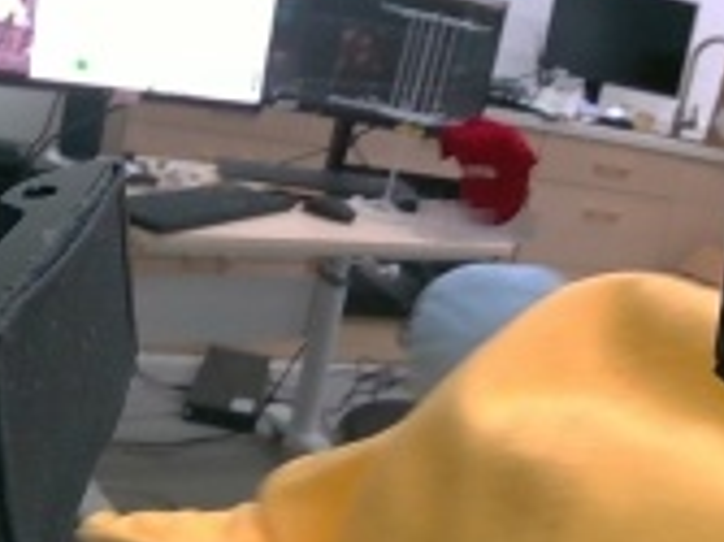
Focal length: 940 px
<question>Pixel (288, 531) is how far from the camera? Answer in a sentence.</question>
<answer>I'd estimate 0.2 m.</answer>
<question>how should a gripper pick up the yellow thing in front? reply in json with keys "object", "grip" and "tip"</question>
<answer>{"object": "yellow fabric item", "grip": "pinch a fold of the cloth gently", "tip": "lift slowly, since soft fabric can sag or slip"}</answer>
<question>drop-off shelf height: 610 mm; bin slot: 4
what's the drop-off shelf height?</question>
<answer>the drop-off shelf height is 610 mm.</answer>
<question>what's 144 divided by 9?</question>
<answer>it's 16</answer>
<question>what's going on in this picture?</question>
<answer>it's a blurry view of an office or lab with a desk, monitors and a keyboard, plus a big yellow piece of fabric up close in front.</answer>
